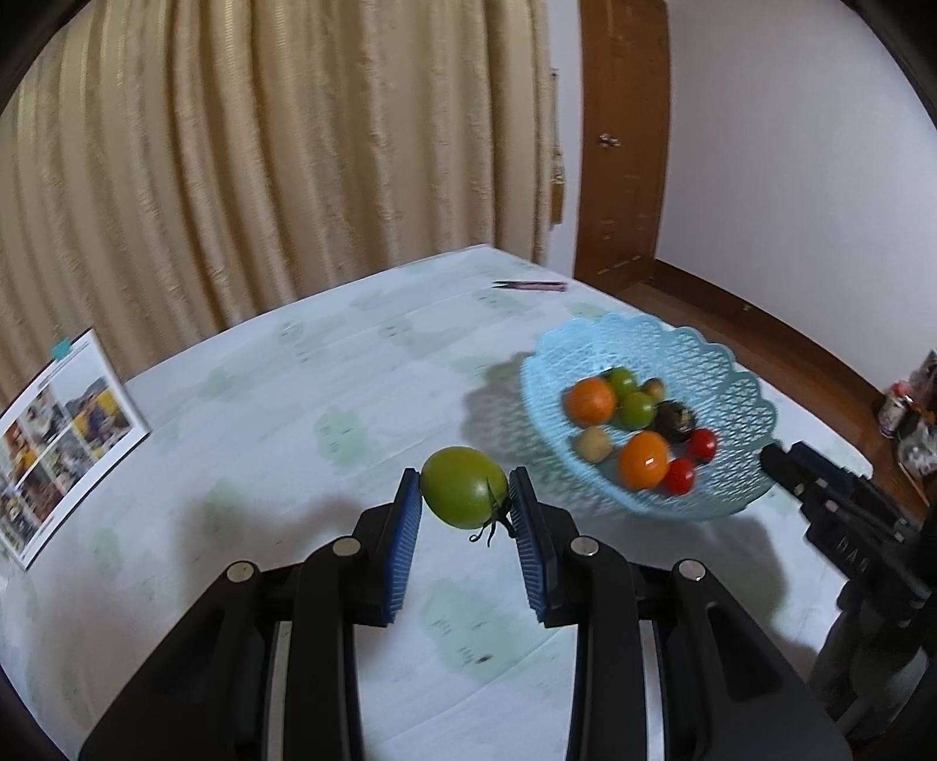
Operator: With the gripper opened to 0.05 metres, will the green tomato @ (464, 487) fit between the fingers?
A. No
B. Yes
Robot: B.
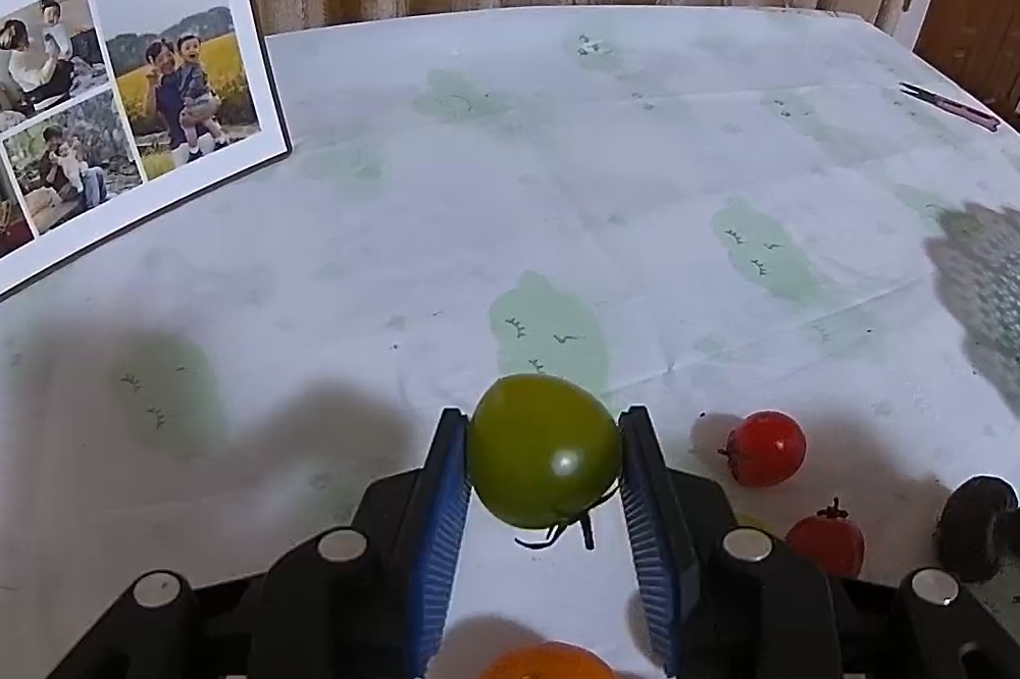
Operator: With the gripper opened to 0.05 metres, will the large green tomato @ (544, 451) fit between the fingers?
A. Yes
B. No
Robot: A.
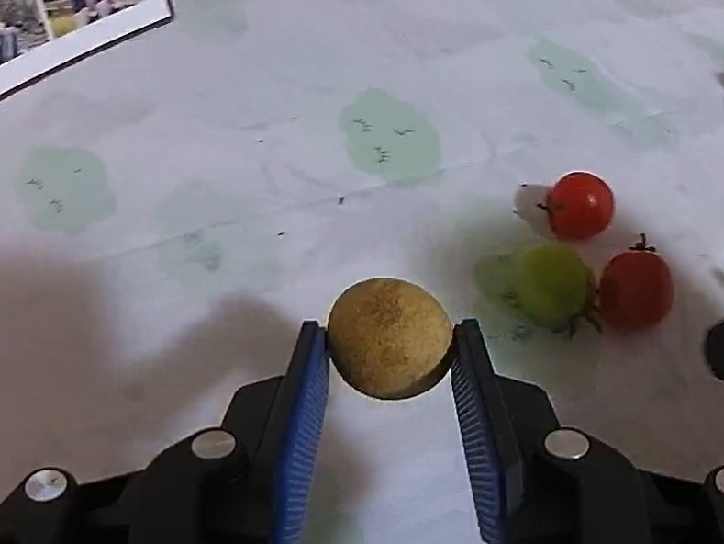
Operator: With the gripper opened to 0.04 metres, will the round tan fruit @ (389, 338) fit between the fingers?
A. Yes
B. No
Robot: A.
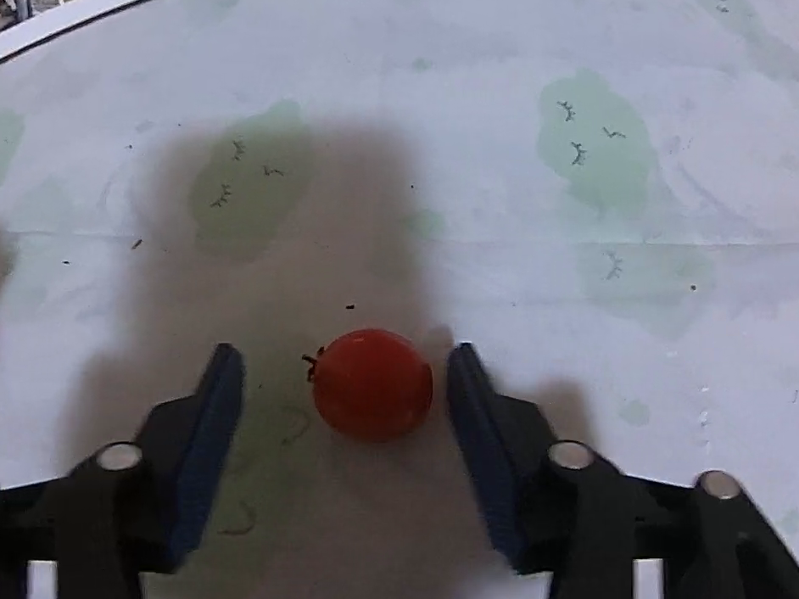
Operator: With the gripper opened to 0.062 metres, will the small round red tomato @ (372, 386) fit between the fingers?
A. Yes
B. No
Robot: A.
